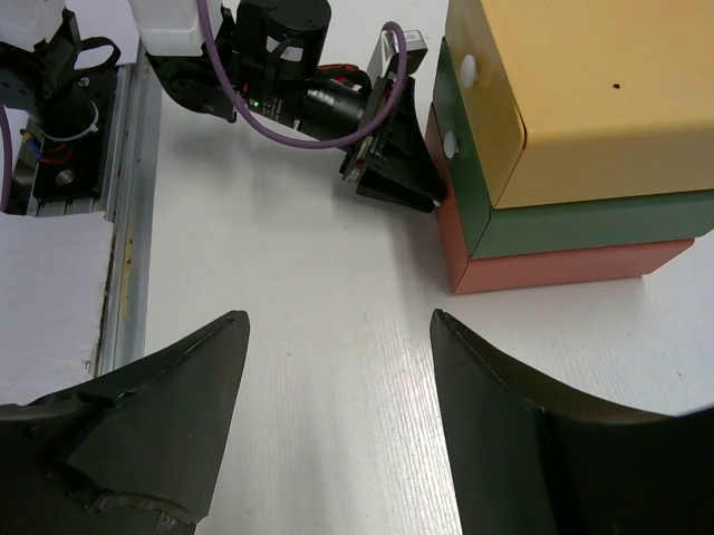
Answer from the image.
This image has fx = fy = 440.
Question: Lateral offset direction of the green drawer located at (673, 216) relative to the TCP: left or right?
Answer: Right

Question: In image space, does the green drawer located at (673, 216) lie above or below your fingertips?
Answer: Above

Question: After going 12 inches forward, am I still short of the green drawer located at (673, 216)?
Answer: No

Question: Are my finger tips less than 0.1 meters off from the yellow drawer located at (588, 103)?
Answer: No

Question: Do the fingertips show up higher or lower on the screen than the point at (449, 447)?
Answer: Higher

